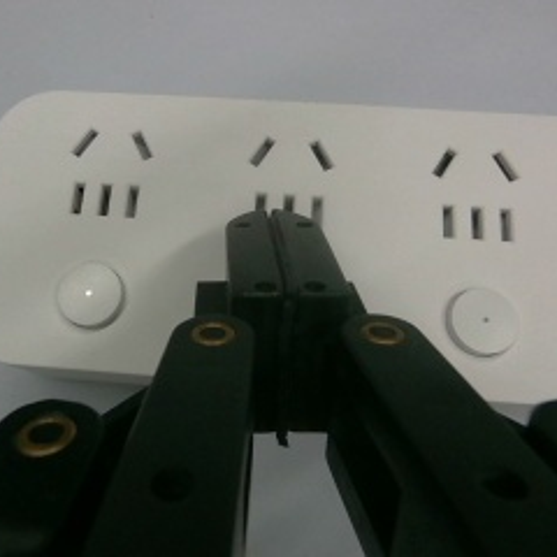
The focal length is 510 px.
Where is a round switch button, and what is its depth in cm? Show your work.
Position in the image: (89, 288)
Opposite edges: (61, 280), (119, 309)
Span in pixels = sqrt((119 - 61)^2 + (309 - 280)^2) = 65 px
True span: about 1.5 cm
Distance from the camera = focal length * true span / span in pixels = 510 * 1.5 / 65 = 11.8 cm
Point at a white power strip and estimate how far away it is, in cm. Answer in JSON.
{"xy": [525, 228], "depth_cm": 11.2}
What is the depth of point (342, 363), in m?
0.076
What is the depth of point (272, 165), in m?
0.118
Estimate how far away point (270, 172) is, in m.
0.117
